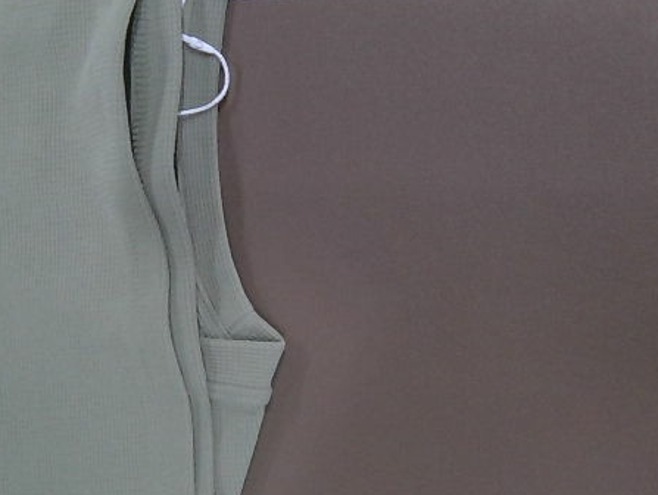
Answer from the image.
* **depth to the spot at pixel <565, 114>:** 25.2 centimeters
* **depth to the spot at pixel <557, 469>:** 25.2 centimeters
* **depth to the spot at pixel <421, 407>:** 26.2 centimeters
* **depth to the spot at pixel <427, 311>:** 26.1 centimeters
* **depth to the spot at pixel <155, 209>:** 27.8 centimeters
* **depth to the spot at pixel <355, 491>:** 26.6 centimeters
